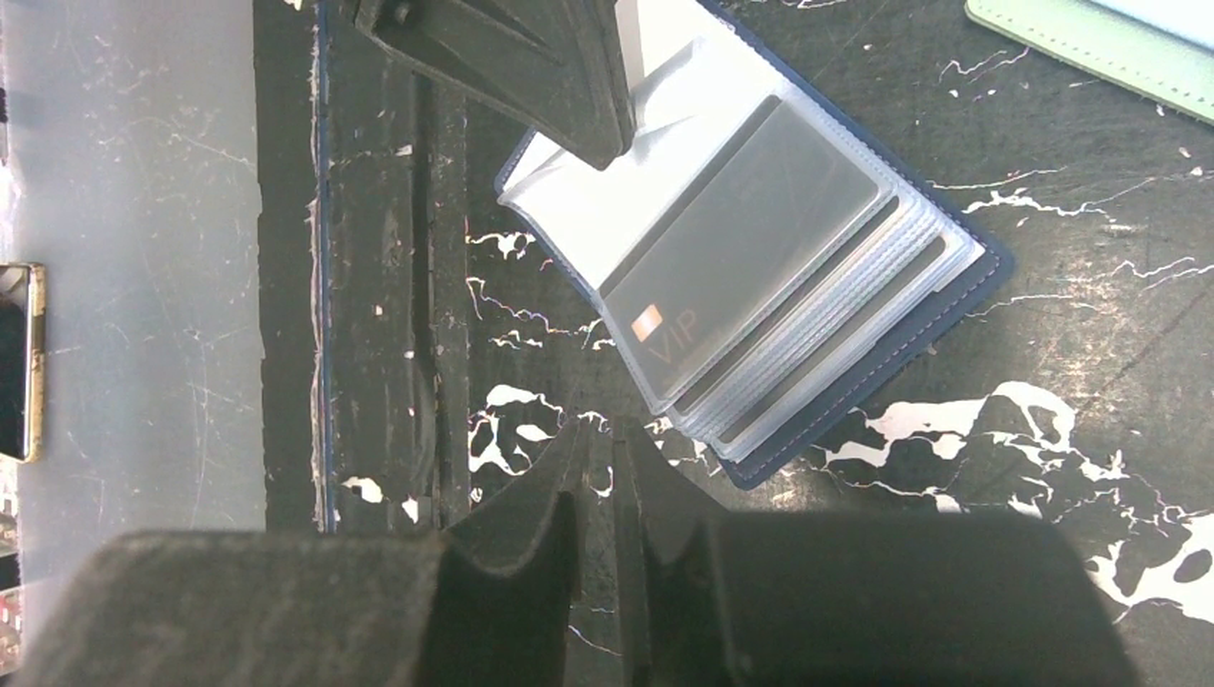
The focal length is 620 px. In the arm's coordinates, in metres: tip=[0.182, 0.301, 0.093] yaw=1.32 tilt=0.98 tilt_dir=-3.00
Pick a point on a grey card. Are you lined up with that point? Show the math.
Grey card: at (752, 251)
Where the gripper would land, going straight down: (694, 400)
Gap right in the image ≈ 0.030 m
Gap up in the image ≈ 0.046 m
Image right, in the arm's axes = (cos(yaw), sin(yaw)) = (cos(1.32), sin(1.32)) = (0.248, 0.969)
Image up, in the arm's axes = (-sin(yaw), cos(yaw)) = (-0.969, 0.248)
Move = gap right × image right + gap up × image up = 0.030 × (0.248, 0.969) + 0.046 × (-0.969, 0.248) = (-0.037, 0.040) m
Goal = tip + move = (0.182, 0.301) + (-0.037, 0.040) = (0.145, 0.341) m
Distance to move = √((-0.037)² + 0.040²) = 0.054 m
Lined up (within 0.02 m)? 0.054 ≥ 0.02, so no
